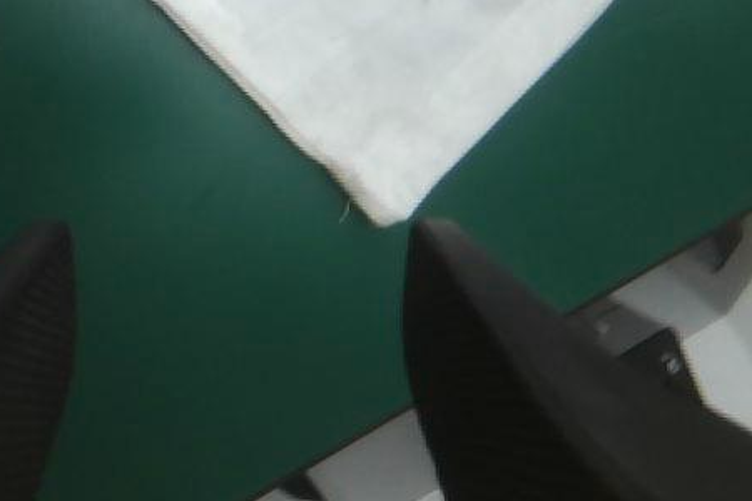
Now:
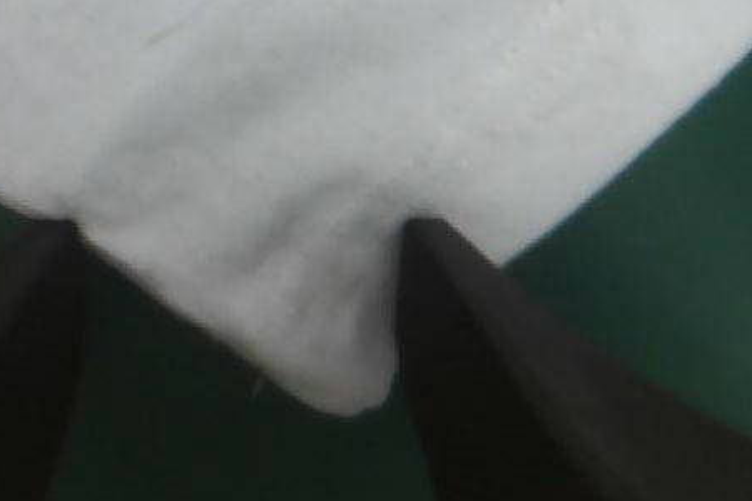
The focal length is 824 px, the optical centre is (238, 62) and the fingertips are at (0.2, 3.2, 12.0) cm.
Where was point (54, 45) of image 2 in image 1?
[297, 34]
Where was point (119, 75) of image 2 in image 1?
[318, 51]
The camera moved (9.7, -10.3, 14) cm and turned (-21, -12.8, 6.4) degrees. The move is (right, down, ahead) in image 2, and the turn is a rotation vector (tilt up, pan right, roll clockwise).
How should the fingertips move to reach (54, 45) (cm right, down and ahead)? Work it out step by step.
Match in image 1: (297, 34)
Lens distortion: small
Corrected for the turn = (297, 34) rotated by (21, 12.8, -6.4) degrees = (482, -315)
Disparity in x = 482 - 54 = 428 px
Pixels from centre = 482 - 238 = 244 px
Depth = (focal length * move right - pixels from centre * move ahead) / disparity = (824 * 9.7 - 244 * 14) / 428 = (7992.8 - 3416) / 428 = 4576.8 / 428 = 10.7 cm
Right of the camera = (x - centre x) * depth / focal length = (54 - 238) * 10.7 / 824 = -2.4 cm
Down from the camera = (y - centre y) * depth / focal length = (45 - 62) * 10.7 / 824 = -0.2 cm
Offset = (right, down, depth) - fingertips = (-2.4, -0.2, 10.7) - (0.2, 3.2, 12.0) = (-2.6, -3.4, -1.3) cm
Between the fingers? no
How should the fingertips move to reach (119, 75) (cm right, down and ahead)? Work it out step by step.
Match in image 1: (318, 51)
Lens distortion: small
Corrected for the turn = (318, 51) rotated by (21, 12.8, -6.4) degrees = (507, -299)
Disparity in x = 507 - 119 = 388 px
Pixels from centre = 507 - 238 = 269 px
Depth = (focal length * move right - pixels from centre * move ahead) / disparity = (824 * 9.7 - 269 * 14) / 388 = (7992.8 - 3766) / 388 = 4226.8 / 388 = 10.9 cm
Right of the camera = (x - centre x) * depth / focal length = (119 - 238) * 10.9 / 824 = -1.6 cm
Down from the camera = (y - centre y) * depth / focal length = (75 - 62) * 10.9 / 824 = 0.2 cm
Offset = (right, down, depth) - fingertips = (-1.6, 0.2, 10.9) - (0.2, 3.2, 12.0) = (-1.8, -3.0, -1.1) cm
Between the fingers? no
